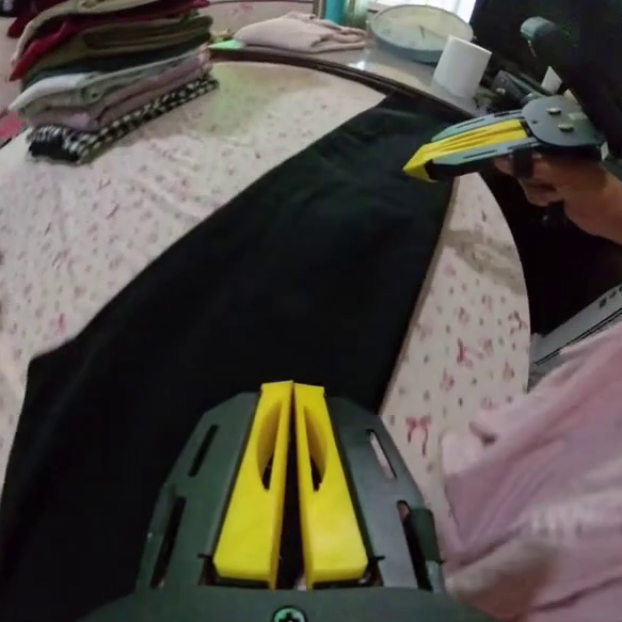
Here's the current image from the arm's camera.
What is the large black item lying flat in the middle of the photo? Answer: A pair of pants
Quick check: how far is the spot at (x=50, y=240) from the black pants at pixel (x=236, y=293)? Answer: About 388 mm.
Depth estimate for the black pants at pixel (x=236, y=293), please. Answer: About 324 mm.
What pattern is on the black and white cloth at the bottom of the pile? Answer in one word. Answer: Checkered
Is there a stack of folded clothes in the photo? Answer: Yes, there is a stack of folded clothes at the upper left.
